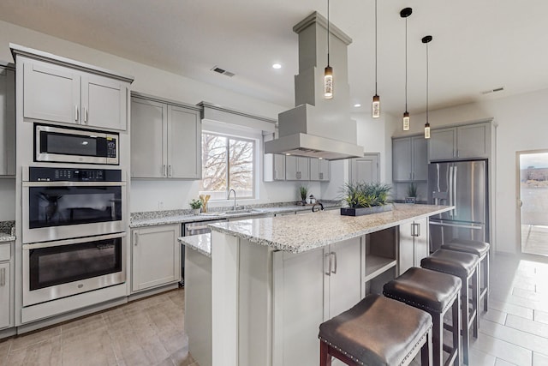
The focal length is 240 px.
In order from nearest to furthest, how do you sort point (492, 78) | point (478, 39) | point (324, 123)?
point (324, 123)
point (478, 39)
point (492, 78)

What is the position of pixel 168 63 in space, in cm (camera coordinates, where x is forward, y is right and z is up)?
(340, -147, 166)

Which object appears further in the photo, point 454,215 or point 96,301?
point 454,215

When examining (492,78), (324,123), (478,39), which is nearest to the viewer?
(324,123)

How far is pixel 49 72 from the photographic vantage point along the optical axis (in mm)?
2348

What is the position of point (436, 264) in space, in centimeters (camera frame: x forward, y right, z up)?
(217, 144, -72)

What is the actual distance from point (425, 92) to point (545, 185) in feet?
9.02

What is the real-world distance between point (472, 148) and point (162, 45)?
540cm

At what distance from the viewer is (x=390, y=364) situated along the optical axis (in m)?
1.02

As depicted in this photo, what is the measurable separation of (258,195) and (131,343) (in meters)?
3.16

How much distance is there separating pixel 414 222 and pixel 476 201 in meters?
2.73

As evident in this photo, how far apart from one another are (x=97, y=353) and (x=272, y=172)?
3554 millimetres

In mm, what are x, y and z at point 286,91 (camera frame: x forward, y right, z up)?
(4398, 224, 1651)

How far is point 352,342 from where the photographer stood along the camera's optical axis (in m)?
1.11

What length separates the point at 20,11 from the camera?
7.89ft

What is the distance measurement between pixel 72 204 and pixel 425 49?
438cm

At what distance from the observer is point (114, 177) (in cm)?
271

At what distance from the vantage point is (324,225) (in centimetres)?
168

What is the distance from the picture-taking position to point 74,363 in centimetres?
191

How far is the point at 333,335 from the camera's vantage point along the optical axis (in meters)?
1.18

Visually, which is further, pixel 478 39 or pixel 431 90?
pixel 431 90

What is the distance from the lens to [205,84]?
4.08m

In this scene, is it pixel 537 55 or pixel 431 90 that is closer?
pixel 537 55
